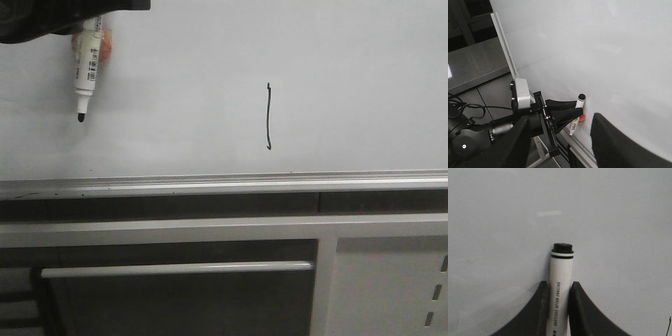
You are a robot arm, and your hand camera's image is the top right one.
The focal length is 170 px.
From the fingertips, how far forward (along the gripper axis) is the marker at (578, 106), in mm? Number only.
213
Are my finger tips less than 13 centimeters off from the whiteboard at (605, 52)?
No
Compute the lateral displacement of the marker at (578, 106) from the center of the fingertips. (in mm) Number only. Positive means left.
-38
